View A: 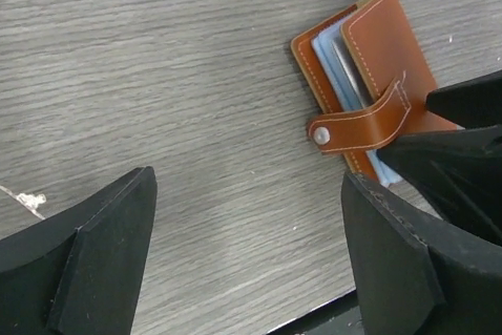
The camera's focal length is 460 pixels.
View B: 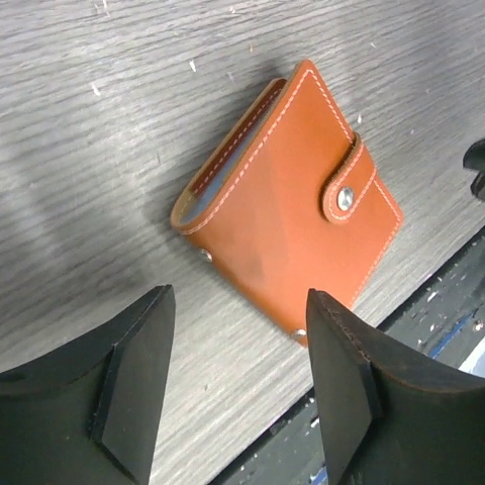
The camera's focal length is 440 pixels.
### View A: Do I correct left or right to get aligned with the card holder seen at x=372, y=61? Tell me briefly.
The card holder seen at x=372, y=61 lies to the gripper's right.

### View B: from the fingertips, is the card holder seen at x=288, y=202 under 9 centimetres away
Yes.

